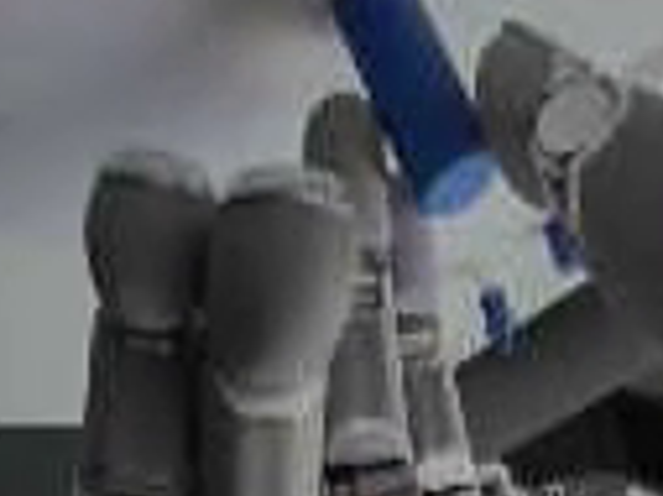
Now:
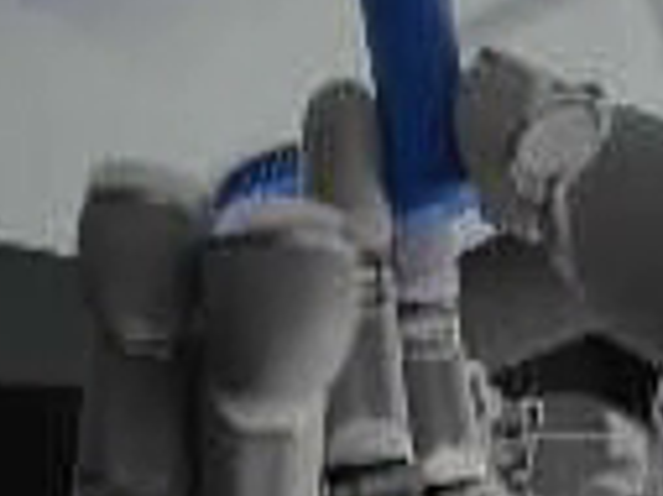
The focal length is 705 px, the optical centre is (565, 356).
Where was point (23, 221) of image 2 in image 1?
[50, 403]
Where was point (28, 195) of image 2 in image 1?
[54, 381]
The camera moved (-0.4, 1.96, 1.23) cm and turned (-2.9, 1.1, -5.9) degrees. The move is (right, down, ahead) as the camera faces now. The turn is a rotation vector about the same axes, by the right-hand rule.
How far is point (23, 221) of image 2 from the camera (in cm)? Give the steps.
In image 1: (50, 403)
Lens distortion: too large to triangulate
Estimated depth ≈ 19.1 cm
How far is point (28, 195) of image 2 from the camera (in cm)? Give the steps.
In image 1: (54, 381)
Lens distortion: too large to triangulate
Estimated depth ≈ 18.2 cm
